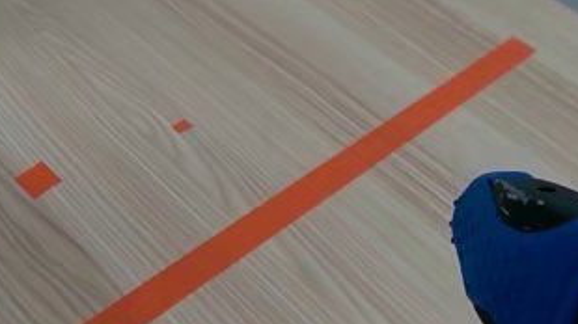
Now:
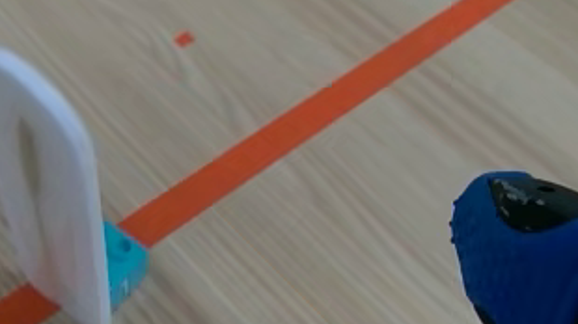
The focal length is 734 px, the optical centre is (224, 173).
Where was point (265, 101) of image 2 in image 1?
[257, 183]
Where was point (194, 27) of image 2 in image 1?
[190, 114]
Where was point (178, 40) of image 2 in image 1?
[175, 126]
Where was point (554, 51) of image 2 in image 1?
[525, 134]
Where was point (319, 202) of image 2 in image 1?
[308, 278]
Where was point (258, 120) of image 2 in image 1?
[250, 201]
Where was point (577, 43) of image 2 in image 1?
[546, 126]
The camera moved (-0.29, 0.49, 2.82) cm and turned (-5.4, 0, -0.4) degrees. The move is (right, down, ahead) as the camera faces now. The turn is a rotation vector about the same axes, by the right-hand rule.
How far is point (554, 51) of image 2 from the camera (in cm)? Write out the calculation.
Match in image 1: (525, 134)
Lens distortion: small
Corrected for the turn = (525, 134) rotated by (5.4, 0, 0.4) degrees = (528, 66)
Shift in x = 528 - 554 = -26 px
Pixels from centre = 528 - 224 = 304 px
Depth = (focal length * move right - pixels from centre * move ahead) / shift = (734 * (-0.29) - 304 * 2.82) / (-26) = (-212.86 - 857.28) / (-26) = -1070.14 / (-26) = 41.2 cm
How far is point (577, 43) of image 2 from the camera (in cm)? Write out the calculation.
Match in image 1: (546, 126)
Lens distortion: small
Corrected for the turn = (546, 126) rotated by (5.4, 0, 0.4) degrees = (550, 58)
Shift in x = 550 - 577 = -27 px
Pixels from centre = 550 - 224 = 326 px
Depth = (focal length * move right - pixels from centre * move ahead) / shift = (734 * (-0.29) - 326 * 2.82) / (-27) = (-212.86 - 919.32) / (-27) = -1132.18 / (-27) = 41.9 cm
